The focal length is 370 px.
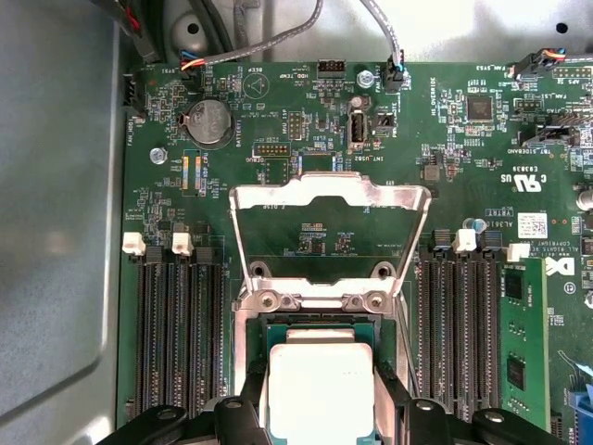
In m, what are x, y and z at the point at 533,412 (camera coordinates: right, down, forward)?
(0.088, 0.068, 0.134)

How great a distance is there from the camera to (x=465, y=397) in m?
0.156

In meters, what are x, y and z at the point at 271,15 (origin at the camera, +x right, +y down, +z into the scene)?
(-0.012, -0.109, 0.187)

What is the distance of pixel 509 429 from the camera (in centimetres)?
9.3

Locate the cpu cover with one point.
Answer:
(329, 185)

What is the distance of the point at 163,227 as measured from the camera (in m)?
0.166

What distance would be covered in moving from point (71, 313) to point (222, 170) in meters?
0.083

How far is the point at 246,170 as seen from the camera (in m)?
0.167

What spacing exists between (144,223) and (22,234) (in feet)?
0.187

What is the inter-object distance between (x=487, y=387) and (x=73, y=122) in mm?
199

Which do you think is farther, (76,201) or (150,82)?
(150,82)

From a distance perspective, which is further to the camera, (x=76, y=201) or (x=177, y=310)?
(x=177, y=310)

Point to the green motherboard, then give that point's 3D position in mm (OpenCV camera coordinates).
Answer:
(306, 103), at (5, -57, 168)

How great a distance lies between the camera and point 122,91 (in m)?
0.165

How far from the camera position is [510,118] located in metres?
0.166

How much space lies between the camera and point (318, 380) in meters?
0.146

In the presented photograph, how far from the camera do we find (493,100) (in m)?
0.166

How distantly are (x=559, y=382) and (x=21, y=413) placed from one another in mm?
206
